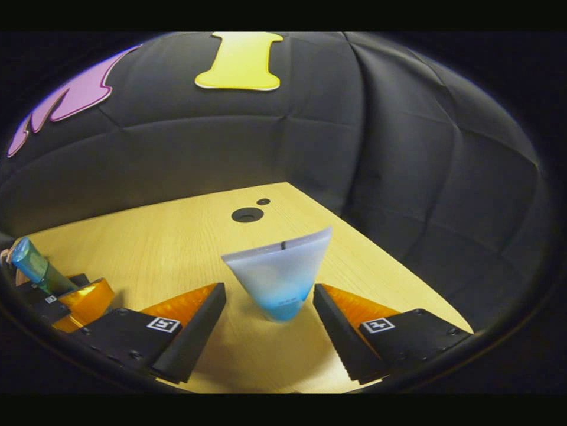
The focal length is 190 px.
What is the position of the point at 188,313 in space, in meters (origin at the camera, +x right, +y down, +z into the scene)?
(-0.056, 0.068, 0.087)

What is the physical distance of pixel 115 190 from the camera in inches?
10.92

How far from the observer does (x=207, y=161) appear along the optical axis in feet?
1.192

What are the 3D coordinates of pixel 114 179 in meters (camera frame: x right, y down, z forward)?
(-0.342, -0.083, 0.262)

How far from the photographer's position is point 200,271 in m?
0.215

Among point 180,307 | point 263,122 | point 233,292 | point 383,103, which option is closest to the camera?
point 180,307

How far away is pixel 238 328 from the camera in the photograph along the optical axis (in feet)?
0.469

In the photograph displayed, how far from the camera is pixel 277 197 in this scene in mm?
419

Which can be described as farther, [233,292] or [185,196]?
[185,196]

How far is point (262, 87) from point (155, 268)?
0.424 meters

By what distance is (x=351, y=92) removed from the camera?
41.6 cm

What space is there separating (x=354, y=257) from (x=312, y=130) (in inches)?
14.55

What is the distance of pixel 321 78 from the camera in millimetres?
352

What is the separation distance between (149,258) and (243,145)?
316mm

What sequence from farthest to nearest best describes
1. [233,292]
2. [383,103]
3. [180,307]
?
[383,103] → [233,292] → [180,307]

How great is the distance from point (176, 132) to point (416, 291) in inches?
19.08

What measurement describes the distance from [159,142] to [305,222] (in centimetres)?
32.8

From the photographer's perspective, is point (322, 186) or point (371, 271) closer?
point (371, 271)

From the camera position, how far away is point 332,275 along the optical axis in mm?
218

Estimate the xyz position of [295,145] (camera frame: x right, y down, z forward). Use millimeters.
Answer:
(32, -193, 450)

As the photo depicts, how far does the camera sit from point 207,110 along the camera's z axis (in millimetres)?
289

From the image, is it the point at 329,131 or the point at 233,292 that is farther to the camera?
the point at 329,131

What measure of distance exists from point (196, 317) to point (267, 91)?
0.434 m
